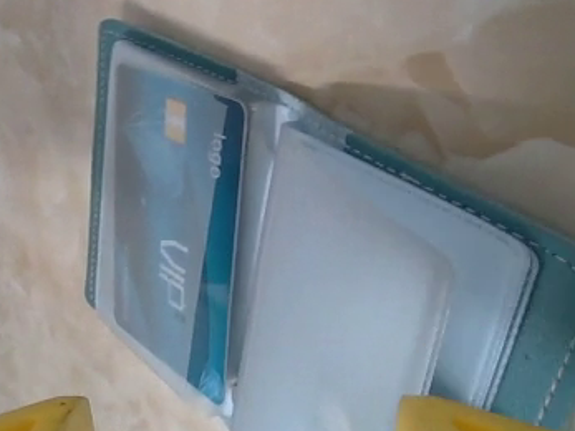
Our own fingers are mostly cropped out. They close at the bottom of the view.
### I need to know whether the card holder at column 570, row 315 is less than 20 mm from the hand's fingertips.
No

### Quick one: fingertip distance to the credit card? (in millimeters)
90

